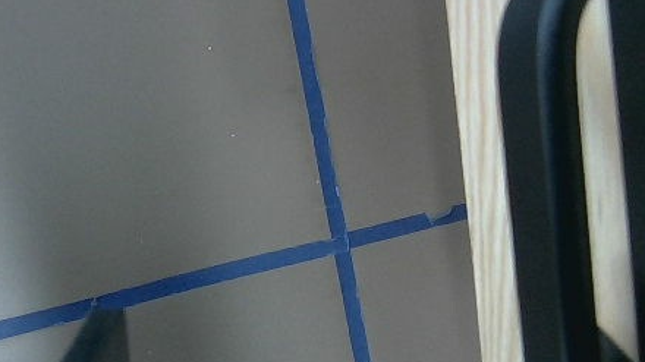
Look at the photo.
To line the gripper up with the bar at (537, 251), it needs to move 3.1 cm right.
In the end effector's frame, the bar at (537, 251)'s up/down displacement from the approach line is 3.2 cm up.
